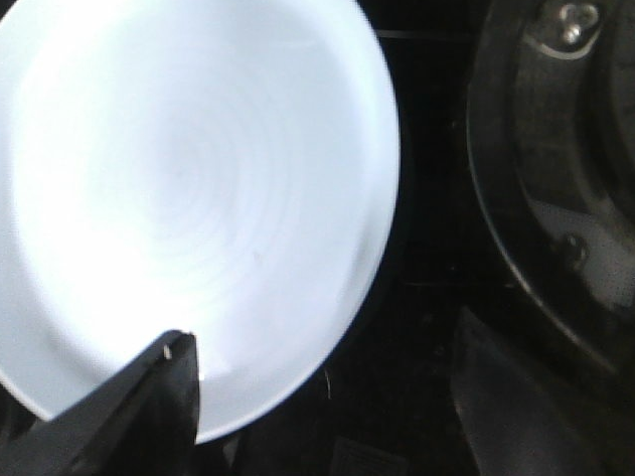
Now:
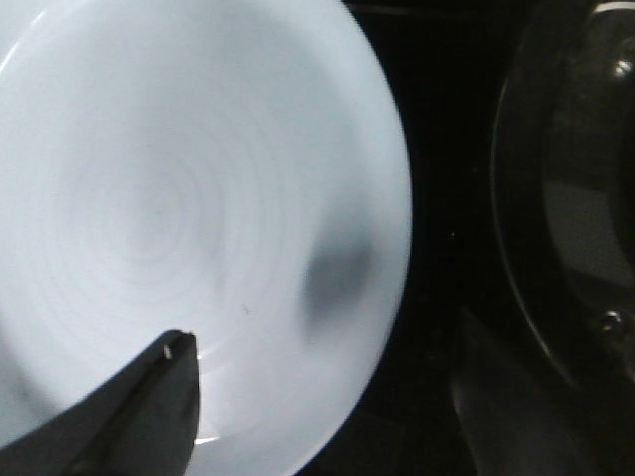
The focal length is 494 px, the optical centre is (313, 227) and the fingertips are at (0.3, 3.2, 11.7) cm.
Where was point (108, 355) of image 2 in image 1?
[130, 304]
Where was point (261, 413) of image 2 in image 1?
[268, 346]
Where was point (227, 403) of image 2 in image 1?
[238, 339]
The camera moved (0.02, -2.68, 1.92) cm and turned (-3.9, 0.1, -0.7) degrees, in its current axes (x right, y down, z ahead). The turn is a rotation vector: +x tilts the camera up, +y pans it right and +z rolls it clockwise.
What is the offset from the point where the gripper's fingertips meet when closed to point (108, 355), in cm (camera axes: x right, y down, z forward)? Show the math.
Same point in image 1: (130, 304)
Lens distortion: small
With the camera's turn undone = (130, 304) rotated by (3.9, -0.1, 0.7) degrees = (130, 268)
Parallax in y = 268 - 355 = -87 px
Pixels from centre = 268 - 227 = 41 px
Depth = (focal length · move down - pixels from centre · move ahead) / parallax = (494 · (-2.68) - 41 · 1.92) / (-87) = (-1323.92 - 78.72) / (-87) = -1402.64 / (-87) = 16.1 cm
Right of the camera = (x - centre x) · depth / focal length = (108 - 313) · 16.1 / 494 = -6.7 cm
Down from the camera = (y - centre y) · depth / focal length = (355 - 227) · 16.1 / 494 = 4.2 cm
Offset = (right, down, depth) - fingertips = (-6.7, 4.2, 16.1) - (0.3, 3.2, 11.7) = (-7.0, 1.0, 4.4) cm
Between the fingers? no
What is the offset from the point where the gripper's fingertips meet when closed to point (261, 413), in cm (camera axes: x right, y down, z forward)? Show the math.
Same point in image 1: (268, 346)
Lens distortion: small
With the camera's turn undone = (268, 346) rotated by (3.9, -0.1, 0.7) degrees = (267, 310)
Parallax in y = 310 - 413 = -103 px
Pixels from centre = 310 - 227 = 83 px
Depth = (focal length · move down - pixels from centre · move ahead) / parallax = (494 · (-2.68) - 83 · 1.92) / (-103) = (-1323.92 - 159.36) / (-103) = -1483.28 / (-103) = 14.4 cm
Right of the camera = (x - centre x) · depth / focal length = (261 - 313) · 14.4 / 494 = -1.5 cm
Down from the camera = (y - centre y) · depth / focal length = (413 - 227) · 14.4 / 494 = 5.4 cm
Offset = (right, down, depth) - fingertips = (-1.5, 5.4, 14.4) - (0.3, 3.2, 11.7) = (-1.8, 2.2, 2.7) cm
Between the fingers? no
